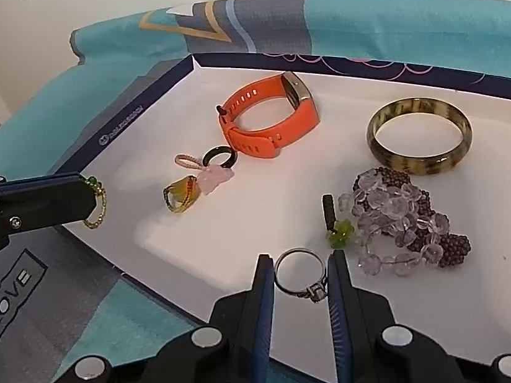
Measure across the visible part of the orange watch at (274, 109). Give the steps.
Real span ≈ 6.0 cm
Opposite edges: (228, 143), (306, 87)
Span in the image = sqrt((306 - 228)^2 + (143 - 87)^2) = 96 px
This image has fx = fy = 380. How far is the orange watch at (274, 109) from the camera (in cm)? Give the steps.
Distance from the camera = focal length * real span / span in the image = 380 * 6.0 / 96 = 23.8 cm
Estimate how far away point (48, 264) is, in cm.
20.9
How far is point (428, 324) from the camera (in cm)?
13.8
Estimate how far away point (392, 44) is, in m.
0.303
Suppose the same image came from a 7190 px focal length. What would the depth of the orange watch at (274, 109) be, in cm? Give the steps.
Distance from the camera = focal length * real span / span in the image = 7190 * 6.0 / 96 = 449.4 cm
